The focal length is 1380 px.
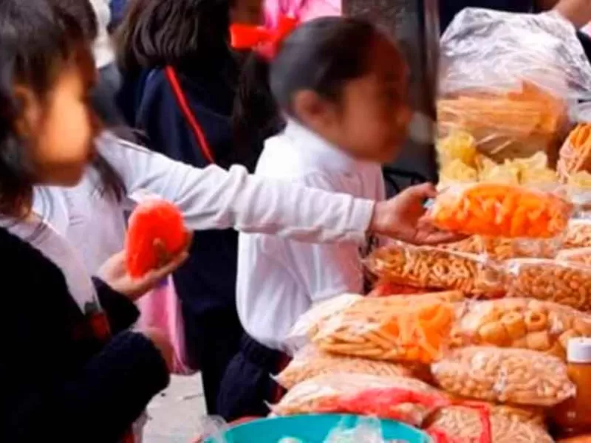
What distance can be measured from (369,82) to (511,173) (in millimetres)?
578

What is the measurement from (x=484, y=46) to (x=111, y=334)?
4.93 ft

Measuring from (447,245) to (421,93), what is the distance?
0.71 metres

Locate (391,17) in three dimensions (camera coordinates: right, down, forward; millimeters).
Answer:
(202, -431, 2920)

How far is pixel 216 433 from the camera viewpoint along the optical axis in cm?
151

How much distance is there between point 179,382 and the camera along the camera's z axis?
4042 millimetres

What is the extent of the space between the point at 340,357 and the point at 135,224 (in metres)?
0.32

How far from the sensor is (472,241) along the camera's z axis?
2121 mm

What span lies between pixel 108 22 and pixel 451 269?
1439mm

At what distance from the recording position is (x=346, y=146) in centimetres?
213

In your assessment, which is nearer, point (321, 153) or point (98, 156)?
point (98, 156)

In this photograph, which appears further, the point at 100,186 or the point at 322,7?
the point at 322,7

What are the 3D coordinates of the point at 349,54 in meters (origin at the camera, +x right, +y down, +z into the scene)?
(0.08, -0.25, 2.05)

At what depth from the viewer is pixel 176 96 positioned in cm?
259

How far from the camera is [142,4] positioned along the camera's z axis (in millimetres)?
2700

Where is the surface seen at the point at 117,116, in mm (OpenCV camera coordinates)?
(-234, -138, 1821)

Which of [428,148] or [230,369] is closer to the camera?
[230,369]

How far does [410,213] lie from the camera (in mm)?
2129

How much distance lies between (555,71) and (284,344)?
1.01 metres

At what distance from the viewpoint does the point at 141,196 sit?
211 centimetres

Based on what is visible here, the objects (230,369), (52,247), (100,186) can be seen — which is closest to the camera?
(52,247)

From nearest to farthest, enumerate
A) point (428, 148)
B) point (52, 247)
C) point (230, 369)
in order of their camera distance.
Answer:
point (52, 247) → point (230, 369) → point (428, 148)

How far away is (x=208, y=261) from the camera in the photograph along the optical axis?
2689mm
